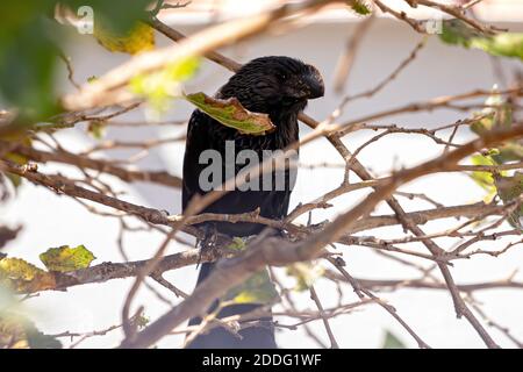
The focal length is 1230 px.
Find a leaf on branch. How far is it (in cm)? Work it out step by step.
Position in the image: (233, 114)
Edges: (185, 95), (272, 130)
Apparent span = sqrt((272 - 185)**2 + (130 - 95)**2) = 94 px
Real span ~ 8.5 cm
Depth = focal length * real span / apparent span = 1230 * 8.5 / 94 = 111.2 cm
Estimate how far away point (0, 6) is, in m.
0.833
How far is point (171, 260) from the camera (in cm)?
148.1
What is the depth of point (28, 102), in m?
0.843
